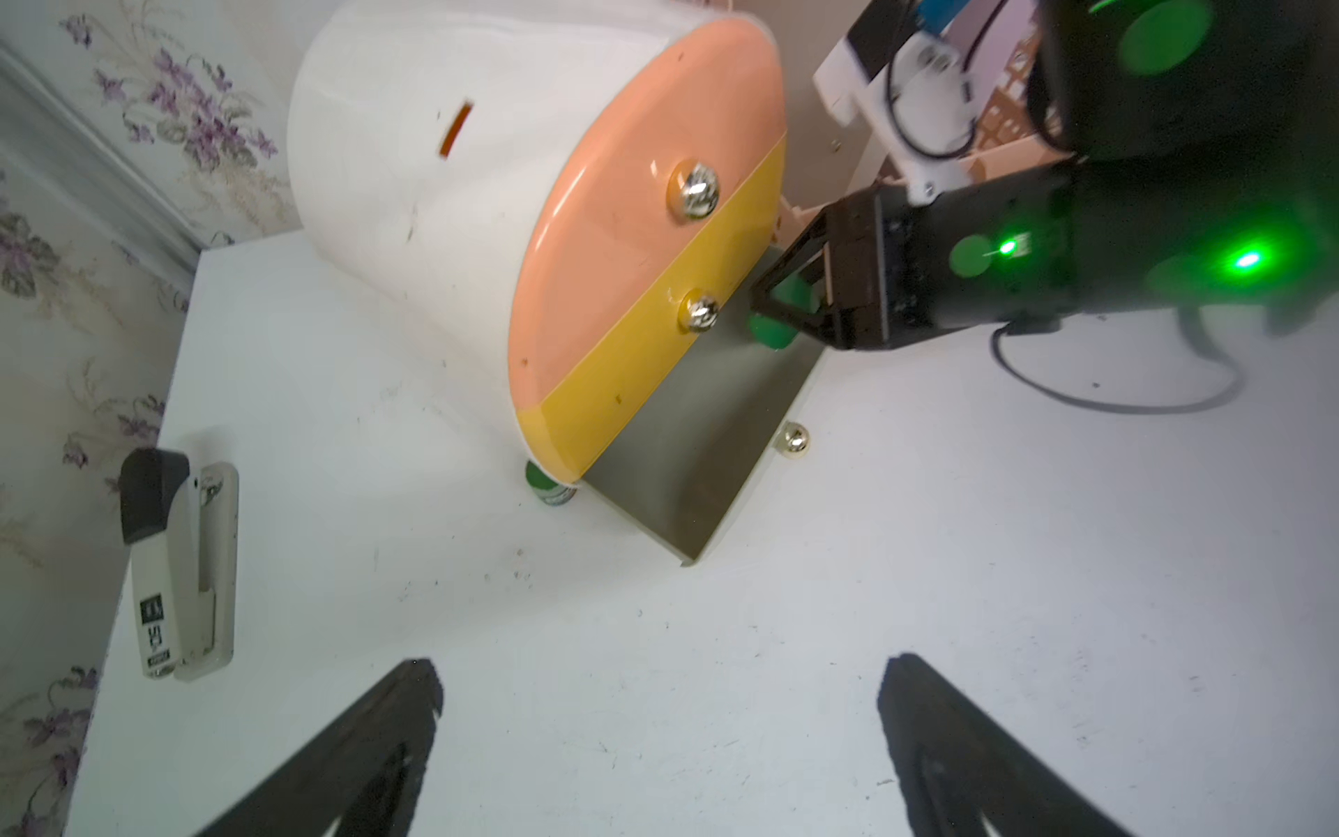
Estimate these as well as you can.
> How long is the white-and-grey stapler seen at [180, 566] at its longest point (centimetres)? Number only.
14.5
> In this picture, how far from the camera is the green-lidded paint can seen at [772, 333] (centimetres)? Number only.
28.7
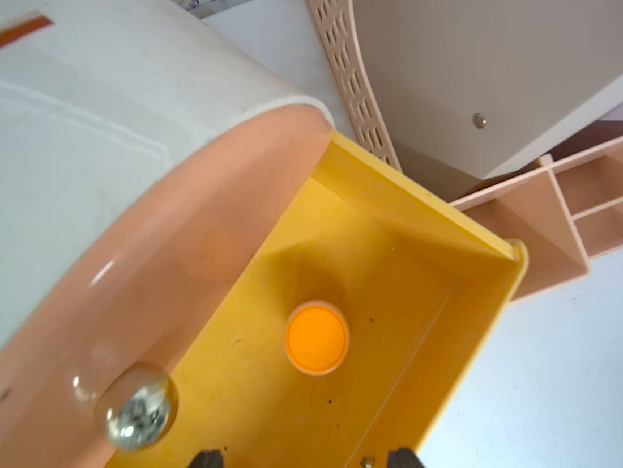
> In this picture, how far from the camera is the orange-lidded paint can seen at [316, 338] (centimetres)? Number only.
18.8
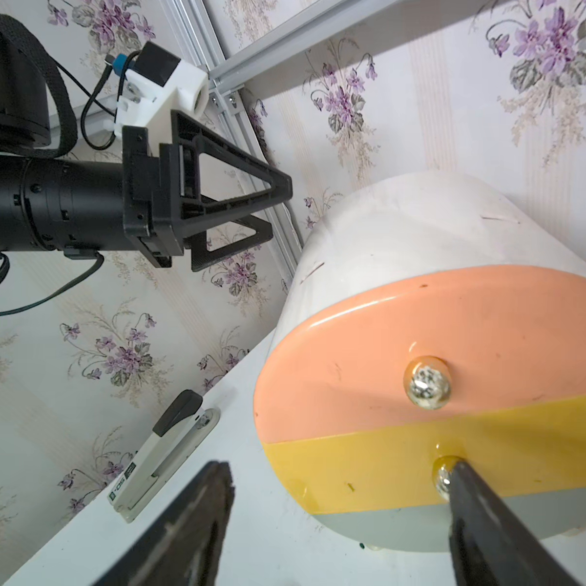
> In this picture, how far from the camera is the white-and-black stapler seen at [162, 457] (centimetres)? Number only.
42.8
